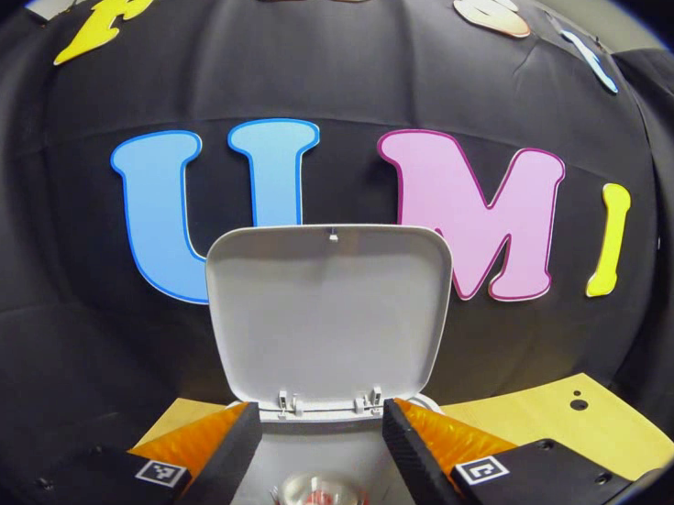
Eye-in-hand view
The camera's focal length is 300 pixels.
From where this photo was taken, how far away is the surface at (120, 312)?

roughly 42.2cm

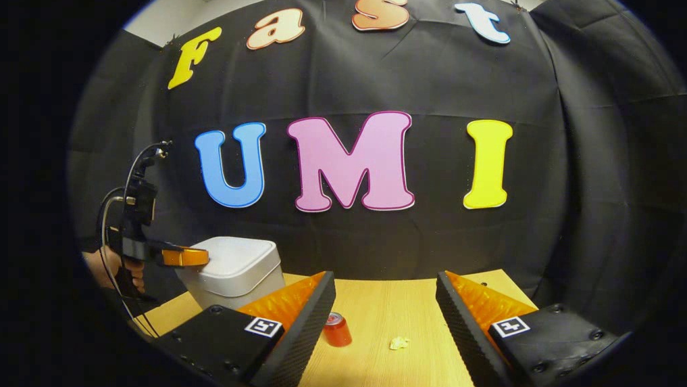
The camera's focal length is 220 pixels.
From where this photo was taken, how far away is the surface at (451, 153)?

roughly 56.0cm

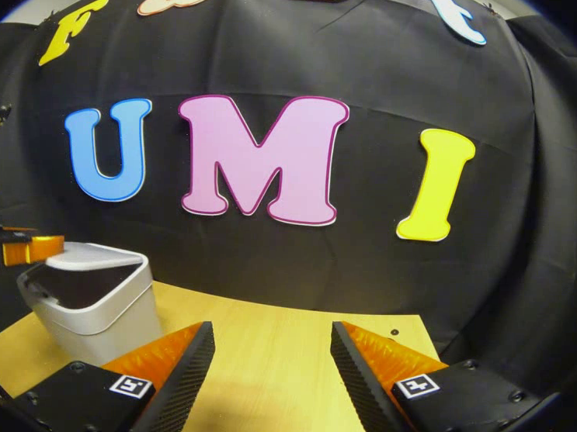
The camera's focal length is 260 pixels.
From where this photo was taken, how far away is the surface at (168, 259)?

roughly 68.9cm

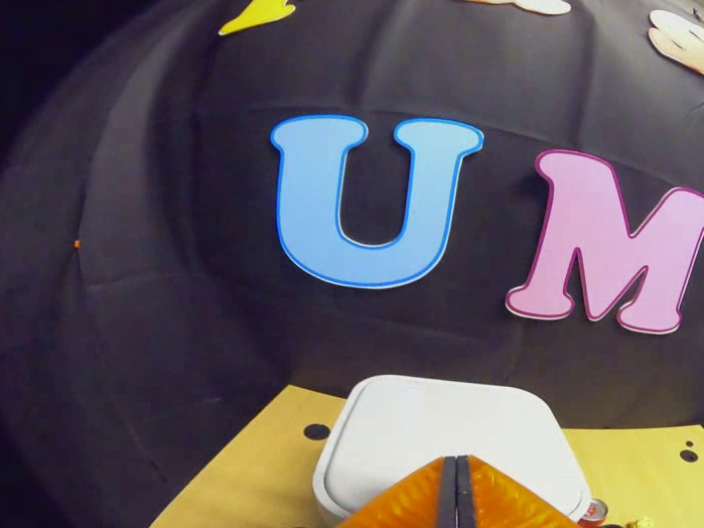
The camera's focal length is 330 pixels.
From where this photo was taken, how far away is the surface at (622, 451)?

roughly 39.8cm

